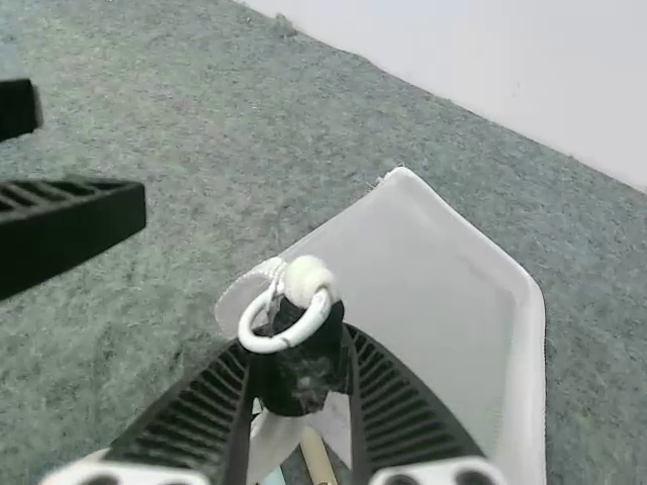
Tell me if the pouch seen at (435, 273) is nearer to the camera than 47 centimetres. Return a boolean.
True
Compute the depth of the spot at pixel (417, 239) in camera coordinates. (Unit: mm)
Around 322 millimetres
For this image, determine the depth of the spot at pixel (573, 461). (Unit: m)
Around 0.236 metres
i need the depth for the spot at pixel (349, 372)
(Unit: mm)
Around 118 millimetres
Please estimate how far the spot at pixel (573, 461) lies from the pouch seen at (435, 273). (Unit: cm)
Around 12.6 centimetres
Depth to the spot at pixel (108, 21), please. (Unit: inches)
Around 17.8 inches
